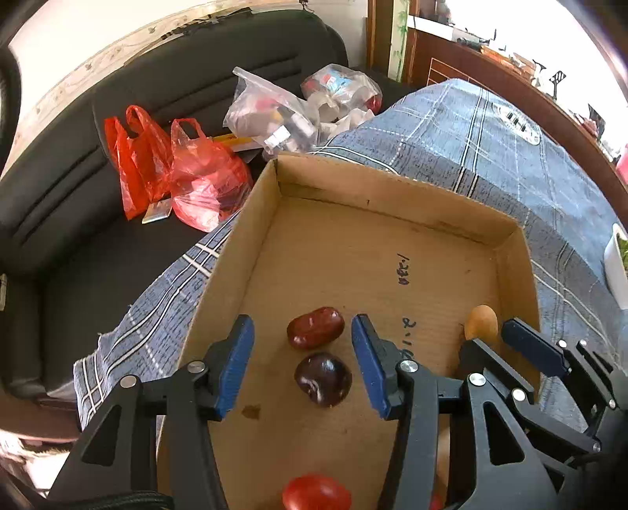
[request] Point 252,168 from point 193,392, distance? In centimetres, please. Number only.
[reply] 70.2
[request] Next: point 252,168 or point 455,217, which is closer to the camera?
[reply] point 455,217
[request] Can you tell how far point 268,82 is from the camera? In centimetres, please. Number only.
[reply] 53.2
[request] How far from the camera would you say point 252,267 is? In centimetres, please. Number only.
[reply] 15.1
